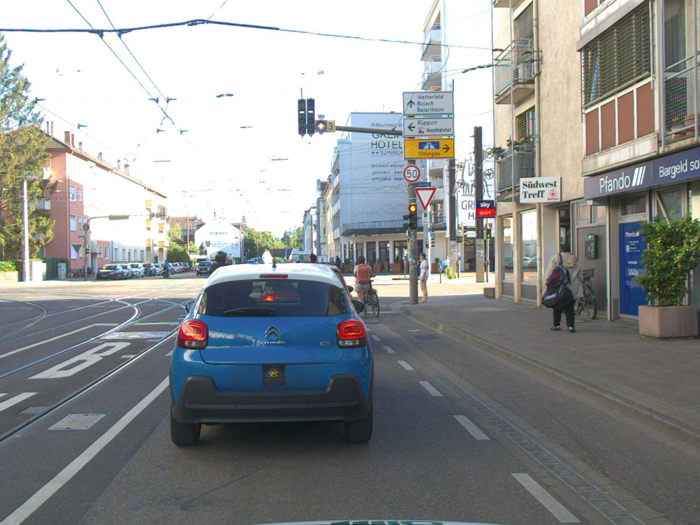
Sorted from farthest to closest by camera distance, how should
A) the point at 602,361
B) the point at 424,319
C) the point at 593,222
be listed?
the point at 424,319 → the point at 593,222 → the point at 602,361

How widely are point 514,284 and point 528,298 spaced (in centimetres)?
129

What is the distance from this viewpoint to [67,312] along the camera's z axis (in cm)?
2133

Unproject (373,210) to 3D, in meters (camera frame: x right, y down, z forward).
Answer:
(2.48, -5.17, 74.19)

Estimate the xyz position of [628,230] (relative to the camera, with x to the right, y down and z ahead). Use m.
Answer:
(5.68, -0.62, 14.39)

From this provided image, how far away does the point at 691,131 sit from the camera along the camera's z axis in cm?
1100

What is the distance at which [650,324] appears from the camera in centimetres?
1170

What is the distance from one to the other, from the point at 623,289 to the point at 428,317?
187 inches

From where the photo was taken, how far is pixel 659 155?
11981mm

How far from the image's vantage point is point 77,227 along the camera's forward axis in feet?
234

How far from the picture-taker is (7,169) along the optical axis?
59.4m

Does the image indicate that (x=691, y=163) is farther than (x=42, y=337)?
No

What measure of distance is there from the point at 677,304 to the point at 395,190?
6334 centimetres

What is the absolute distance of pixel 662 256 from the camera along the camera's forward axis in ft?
37.8

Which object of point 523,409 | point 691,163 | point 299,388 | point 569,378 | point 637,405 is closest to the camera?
point 299,388

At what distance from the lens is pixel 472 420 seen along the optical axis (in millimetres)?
7009

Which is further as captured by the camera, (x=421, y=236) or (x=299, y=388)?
(x=421, y=236)

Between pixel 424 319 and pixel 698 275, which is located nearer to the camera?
pixel 698 275

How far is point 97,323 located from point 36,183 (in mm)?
47838

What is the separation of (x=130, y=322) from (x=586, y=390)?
40.9 ft

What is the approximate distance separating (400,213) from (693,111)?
6364 centimetres

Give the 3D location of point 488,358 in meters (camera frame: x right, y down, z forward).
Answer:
(2.15, 1.43, 10.95)

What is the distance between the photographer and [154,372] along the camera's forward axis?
390 inches
